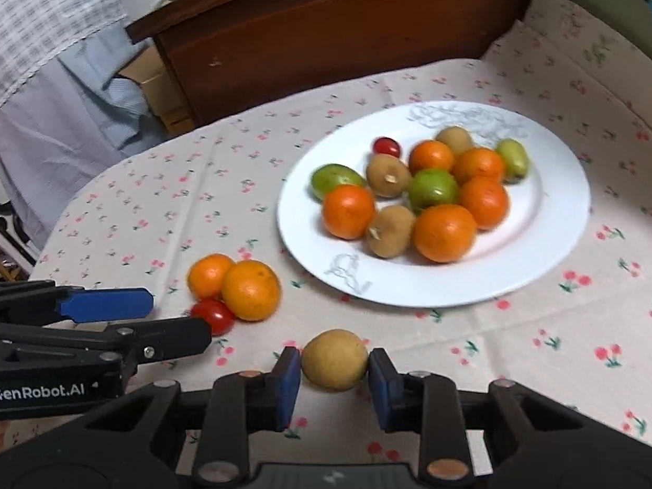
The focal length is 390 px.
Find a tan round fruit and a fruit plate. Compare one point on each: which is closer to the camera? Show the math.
Tan round fruit: pixel (336, 353), depth ≈ 14.1 cm
Fruit plate: pixel (542, 228), depth ≈ 19.3 cm
Compare the depths: 14.1 < 19.3
Closer: tan round fruit
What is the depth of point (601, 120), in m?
0.232
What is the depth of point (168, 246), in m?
0.294
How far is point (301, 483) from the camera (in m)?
0.054
